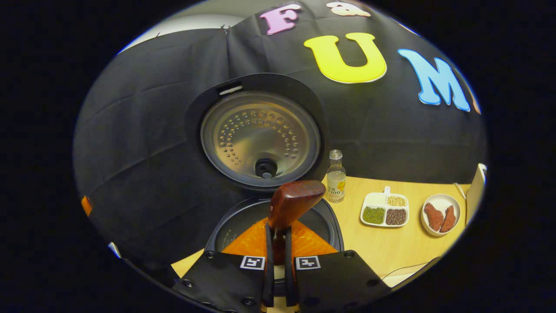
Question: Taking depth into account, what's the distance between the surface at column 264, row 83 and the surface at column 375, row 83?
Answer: 0.511 m

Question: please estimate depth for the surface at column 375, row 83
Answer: 0.367 m

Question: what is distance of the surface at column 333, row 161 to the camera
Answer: 0.383 m

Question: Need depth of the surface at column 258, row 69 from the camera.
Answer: 0.675 m

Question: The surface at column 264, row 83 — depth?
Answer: 0.137 m

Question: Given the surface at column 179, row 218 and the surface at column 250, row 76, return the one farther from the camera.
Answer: the surface at column 179, row 218

